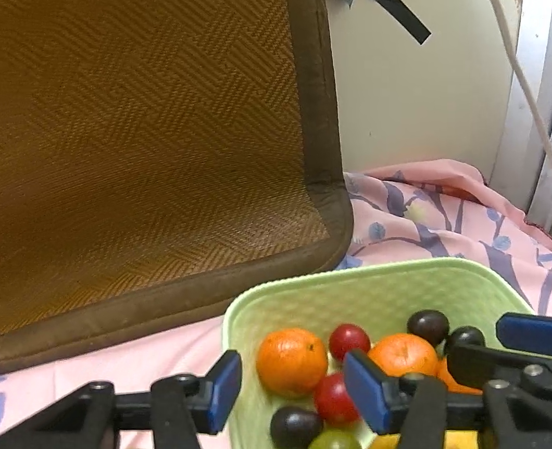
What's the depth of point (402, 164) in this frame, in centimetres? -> 38.0 centimetres.
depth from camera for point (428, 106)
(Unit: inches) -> 14.7 inches.
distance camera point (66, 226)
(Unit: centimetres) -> 27.8 centimetres.
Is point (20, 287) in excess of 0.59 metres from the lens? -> No.
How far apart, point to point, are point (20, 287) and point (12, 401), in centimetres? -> 11.2 centimetres.
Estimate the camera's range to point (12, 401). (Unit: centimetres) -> 19.9 centimetres.
